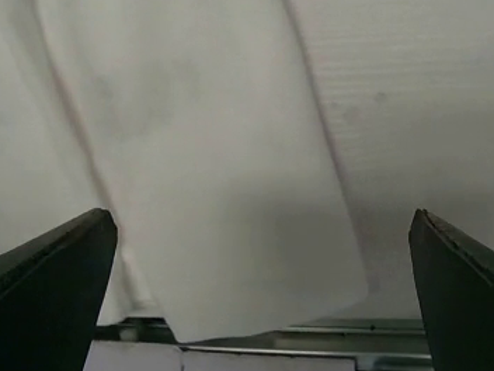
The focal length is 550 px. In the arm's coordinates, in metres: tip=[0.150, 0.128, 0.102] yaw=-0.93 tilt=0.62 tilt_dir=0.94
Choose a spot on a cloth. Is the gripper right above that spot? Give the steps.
Cloth: at (68, 42)
Going straight down, the gripper lands at: (315, 140)
Error right in the picture ≈ -0.112 m
Error up in the picture ≈ 0.039 m
Picture right, in the arm's axes = (cos(yaw), sin(yaw)) = (cos(-0.93), sin(-0.93)) = (0.598, -0.802)
Picture up, in the arm's axes = (-sin(yaw), cos(yaw)) = (0.802, 0.598)
Move = error right × picture right + error up × picture up = -0.112 × (0.598, -0.802) + 0.039 × (0.802, 0.598) = (-0.036, 0.113) m
Target = tip + move = (0.150, 0.128) + (-0.036, 0.113) = (0.114, 0.241) m
Length of the move = √((-0.036)² + 0.113²) = 0.119 m
Lined up (within 0.02 m)? 0.119 ≥ 0.02, so no
